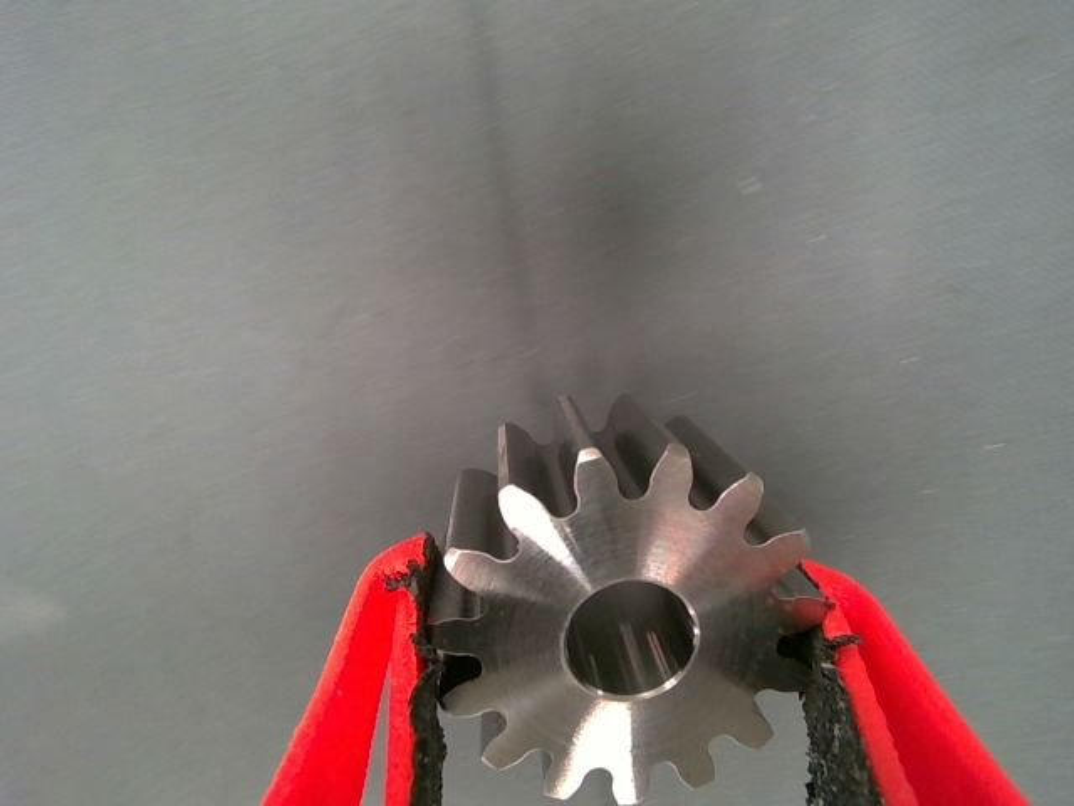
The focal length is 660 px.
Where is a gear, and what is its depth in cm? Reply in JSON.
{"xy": [628, 628], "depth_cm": 8.4}
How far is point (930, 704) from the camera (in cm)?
6.6
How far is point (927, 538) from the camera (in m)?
0.151
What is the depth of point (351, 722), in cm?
6.5
